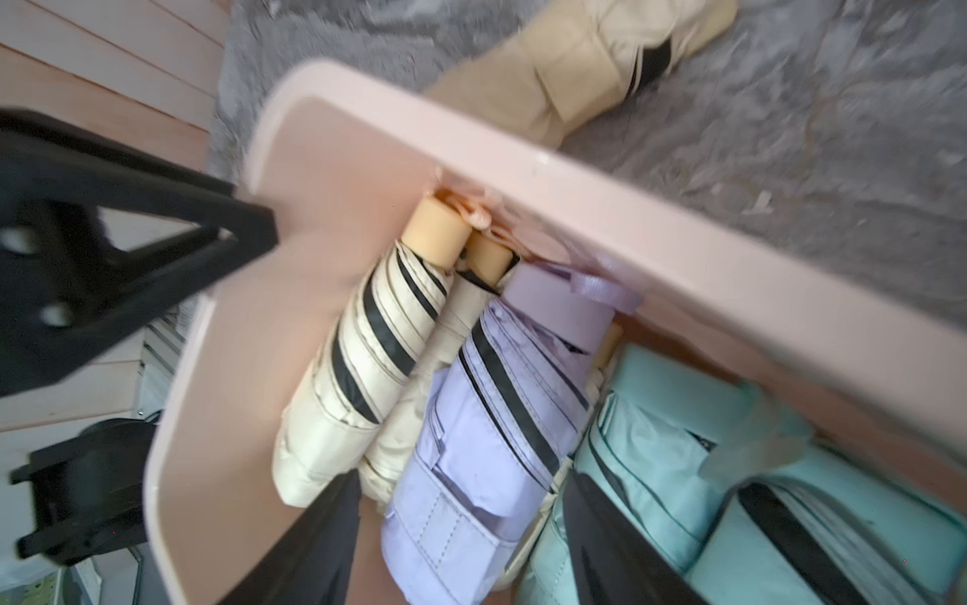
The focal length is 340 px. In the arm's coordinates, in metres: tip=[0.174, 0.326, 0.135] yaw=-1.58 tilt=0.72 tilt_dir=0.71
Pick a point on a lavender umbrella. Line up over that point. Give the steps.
Lavender umbrella: pixel (497, 377)
Spot straight below the gripper: (520, 444)
Gap right in the picture ≈ -0.009 m
Gap up in the picture ≈ 0.023 m
Picture right, in the arm's axes = (cos(yaw), sin(yaw)) = (cos(-1.58), sin(-1.58)) = (-0.009, -1.000)
Picture up, in the arm's axes = (-sin(yaw), cos(yaw)) = (1.000, -0.009)
Move = gap right × picture right + gap up × picture up = -0.009 × (-0.009, -1.000) + 0.023 × (1.000, -0.009) = (0.023, 0.009) m
Target = tip + move = (0.174, 0.326) + (0.023, 0.009) = (0.197, 0.335) m
Length of the move = √(0.023² + 0.009²) = 0.025 m
Already lined up (within 0.02 m)? 0.025 ≥ 0.02, so no
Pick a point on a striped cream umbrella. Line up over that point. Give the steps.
Striped cream umbrella: pixel (366, 356)
Spot straight below the gripper: (520, 444)
Gap right in the picture ≈ -0.064 m
Gap up in the picture ≈ 0.029 m
Picture right, in the arm's axes = (cos(yaw), sin(yaw)) = (cos(-1.58), sin(-1.58)) = (-0.009, -1.000)
Picture up, in the arm's axes = (-sin(yaw), cos(yaw)) = (1.000, -0.009)
Move = gap right × picture right + gap up × picture up = -0.064 × (-0.009, -1.000) + 0.029 × (1.000, -0.009) = (0.030, 0.064) m
Target = tip + move = (0.174, 0.326) + (0.030, 0.064) = (0.204, 0.390) m
Length of the move = √(0.030² + 0.064²) = 0.071 m
Already lined up (within 0.02 m)? 0.071 ≥ 0.02, so no
